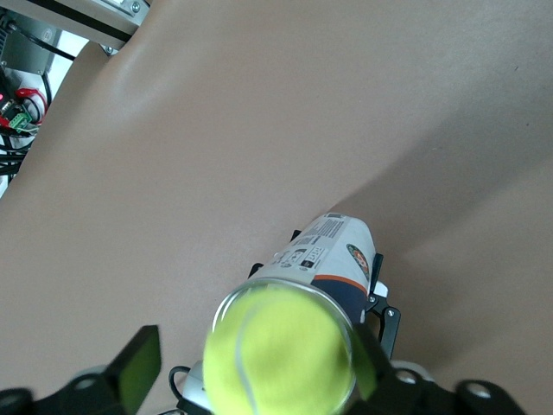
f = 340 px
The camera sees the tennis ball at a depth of 14 cm.
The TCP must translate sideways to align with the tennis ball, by 1 cm right.
